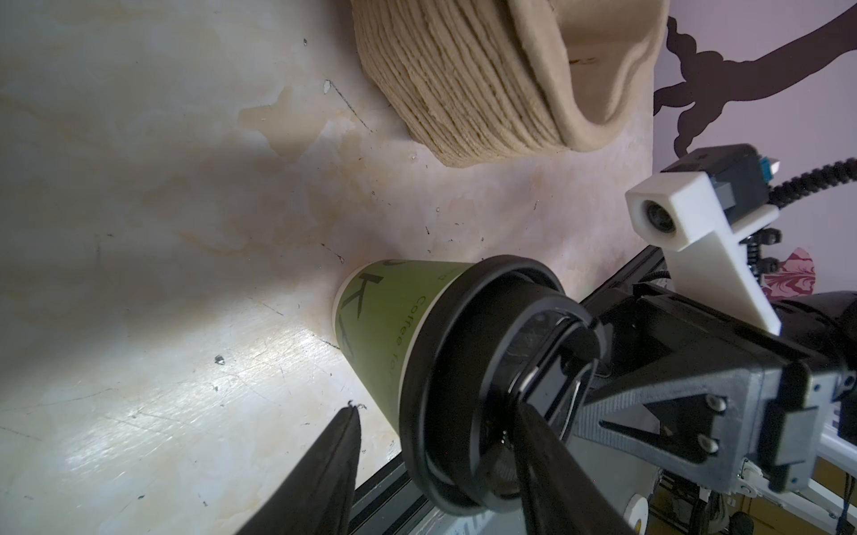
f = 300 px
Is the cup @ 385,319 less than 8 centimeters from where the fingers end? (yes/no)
Yes
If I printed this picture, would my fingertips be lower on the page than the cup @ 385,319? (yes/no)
Yes
